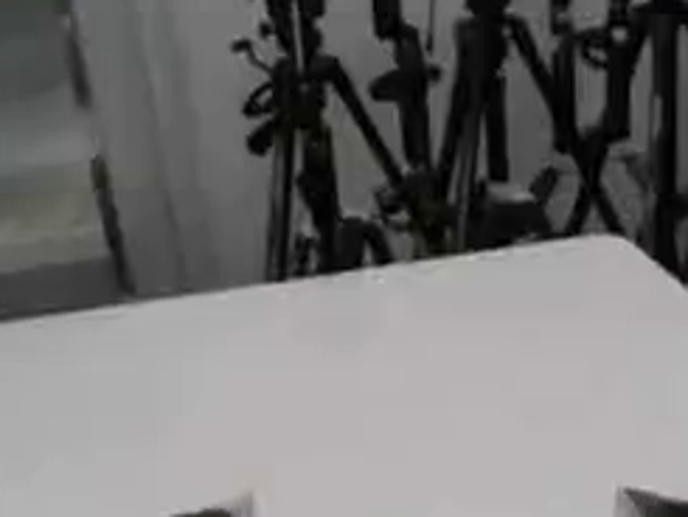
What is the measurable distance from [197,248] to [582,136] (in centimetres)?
73.4

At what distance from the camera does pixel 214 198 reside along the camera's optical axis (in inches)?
68.55

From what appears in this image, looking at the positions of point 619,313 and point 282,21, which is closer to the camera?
point 619,313

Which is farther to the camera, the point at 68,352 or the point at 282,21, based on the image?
the point at 282,21

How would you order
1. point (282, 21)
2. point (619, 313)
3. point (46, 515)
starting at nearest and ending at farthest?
point (46, 515)
point (619, 313)
point (282, 21)

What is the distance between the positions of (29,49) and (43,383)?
0.977 m

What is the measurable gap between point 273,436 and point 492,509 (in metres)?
0.143

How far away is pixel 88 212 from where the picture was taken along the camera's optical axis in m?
1.229

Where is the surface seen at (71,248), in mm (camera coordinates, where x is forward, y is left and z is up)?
(1146, 323, 9)

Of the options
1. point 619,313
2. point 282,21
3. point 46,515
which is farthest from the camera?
point 282,21

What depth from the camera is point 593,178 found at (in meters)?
1.419

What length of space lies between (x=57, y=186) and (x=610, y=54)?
0.849 meters

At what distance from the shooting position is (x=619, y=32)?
56.91 inches

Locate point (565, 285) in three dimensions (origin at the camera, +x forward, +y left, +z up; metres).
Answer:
(0.668, -0.162, -0.020)

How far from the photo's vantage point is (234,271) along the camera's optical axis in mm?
1789

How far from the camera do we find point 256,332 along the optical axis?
0.658 m

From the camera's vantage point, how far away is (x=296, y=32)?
1191mm

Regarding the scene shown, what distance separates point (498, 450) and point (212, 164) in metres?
1.322

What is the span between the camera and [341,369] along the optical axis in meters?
0.586

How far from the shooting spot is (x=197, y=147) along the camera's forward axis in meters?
1.713

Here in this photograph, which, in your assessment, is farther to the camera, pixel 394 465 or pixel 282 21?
pixel 282 21

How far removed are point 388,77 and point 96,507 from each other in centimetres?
87.5

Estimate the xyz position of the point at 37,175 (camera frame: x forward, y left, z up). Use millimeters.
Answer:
(1461, 460, 122)
